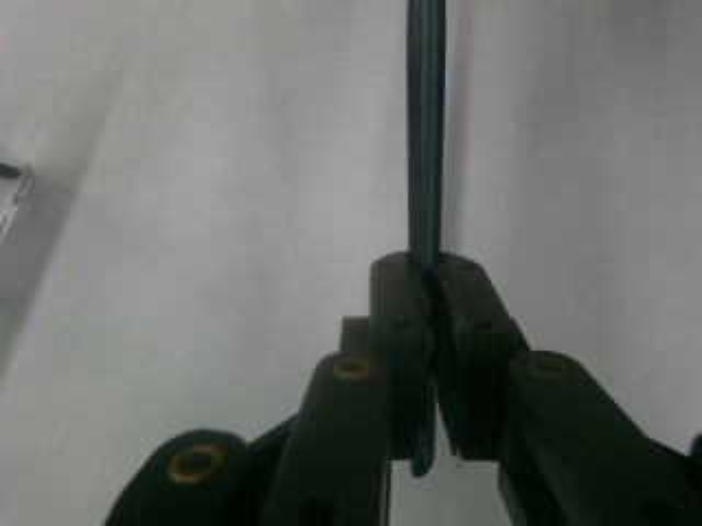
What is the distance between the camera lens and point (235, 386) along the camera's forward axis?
149mm

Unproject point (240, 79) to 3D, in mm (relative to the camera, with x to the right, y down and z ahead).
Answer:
(-43, -71, 186)

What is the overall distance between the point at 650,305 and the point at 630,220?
0.032 m

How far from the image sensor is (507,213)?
168mm

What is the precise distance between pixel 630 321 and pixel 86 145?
201 mm

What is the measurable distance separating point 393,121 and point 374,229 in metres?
0.045

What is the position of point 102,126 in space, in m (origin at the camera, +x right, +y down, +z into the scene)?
(-0.091, -0.051, 0.180)

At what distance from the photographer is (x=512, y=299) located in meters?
0.158

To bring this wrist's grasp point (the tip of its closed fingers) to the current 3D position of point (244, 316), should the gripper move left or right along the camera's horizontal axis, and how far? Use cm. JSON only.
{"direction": "left", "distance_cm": 5.0}

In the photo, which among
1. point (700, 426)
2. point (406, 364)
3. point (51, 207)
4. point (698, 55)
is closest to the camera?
point (406, 364)

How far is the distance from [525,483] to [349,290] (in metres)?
0.099

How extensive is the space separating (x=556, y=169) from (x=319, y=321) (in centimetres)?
10.4

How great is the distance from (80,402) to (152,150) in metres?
0.089

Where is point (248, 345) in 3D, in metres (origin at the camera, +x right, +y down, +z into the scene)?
(-0.032, 0.026, 0.153)

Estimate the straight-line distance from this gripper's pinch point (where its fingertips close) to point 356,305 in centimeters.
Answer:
4.7

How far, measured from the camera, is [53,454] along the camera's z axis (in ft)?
0.471

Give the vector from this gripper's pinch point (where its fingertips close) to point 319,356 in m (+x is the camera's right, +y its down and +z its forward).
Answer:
(-0.026, 0.022, 0.040)

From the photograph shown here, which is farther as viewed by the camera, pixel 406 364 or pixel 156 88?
pixel 156 88

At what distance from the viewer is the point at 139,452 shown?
143 mm

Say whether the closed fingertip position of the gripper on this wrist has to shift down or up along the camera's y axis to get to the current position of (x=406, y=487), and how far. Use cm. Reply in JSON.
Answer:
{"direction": "down", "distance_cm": 5.9}

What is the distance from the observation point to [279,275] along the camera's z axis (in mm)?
161

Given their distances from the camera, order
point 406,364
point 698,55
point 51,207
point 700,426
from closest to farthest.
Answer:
point 406,364 → point 700,426 → point 51,207 → point 698,55

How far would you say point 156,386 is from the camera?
0.149 m

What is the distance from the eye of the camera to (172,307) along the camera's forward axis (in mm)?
158

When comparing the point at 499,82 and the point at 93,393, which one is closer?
the point at 93,393

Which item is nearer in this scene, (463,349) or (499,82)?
(463,349)

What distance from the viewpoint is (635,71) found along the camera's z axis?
18.8cm
